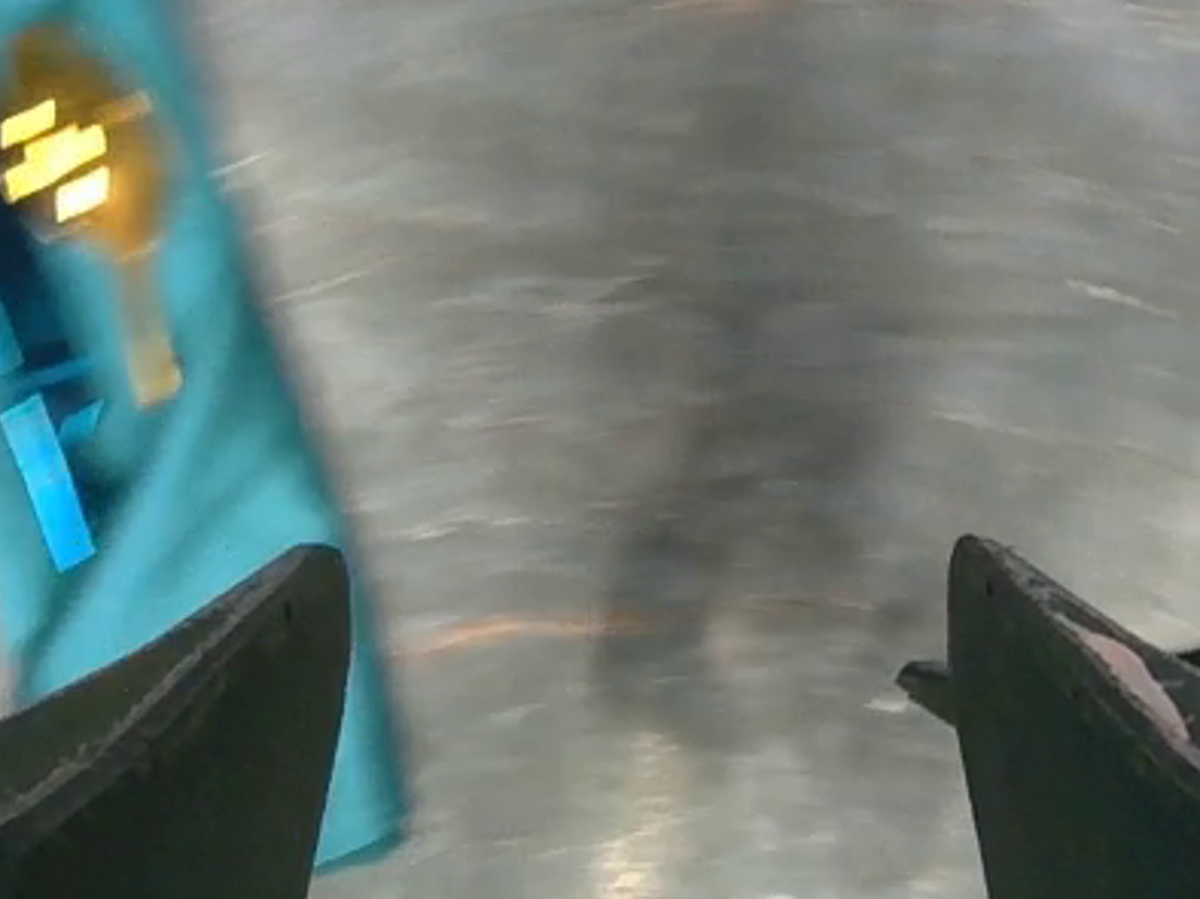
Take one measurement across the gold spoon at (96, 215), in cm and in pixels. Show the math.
Physical span ≈ 3.1 cm
Endpoints: (24, 221), (164, 210)
Apparent span = √((164 − 24)² + (221 − 210)²) = 140 px
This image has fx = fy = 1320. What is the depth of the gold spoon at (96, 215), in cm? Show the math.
Distance from the camera = focal length × physical span / apparent span = 1320 × 3.1 / 140 = 29.2 cm
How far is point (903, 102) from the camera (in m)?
0.348
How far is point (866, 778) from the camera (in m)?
0.381
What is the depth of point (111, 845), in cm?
8.4
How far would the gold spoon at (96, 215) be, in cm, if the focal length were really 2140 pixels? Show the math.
Distance from the camera = focal length × physical span / apparent span = 2140 × 3.1 / 140 = 47.4 cm
